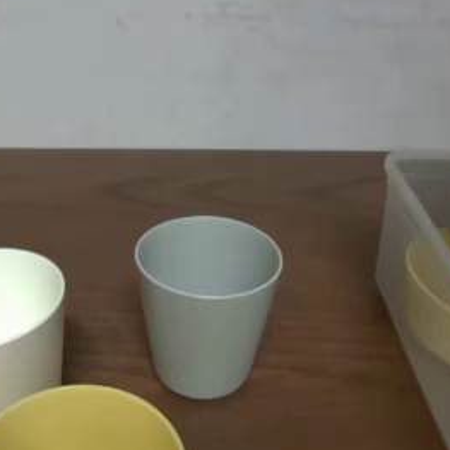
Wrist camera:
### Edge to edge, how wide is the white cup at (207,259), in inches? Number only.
2.5

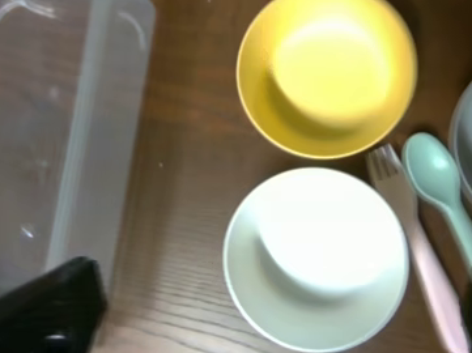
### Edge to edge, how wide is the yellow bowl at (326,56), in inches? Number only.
4.8

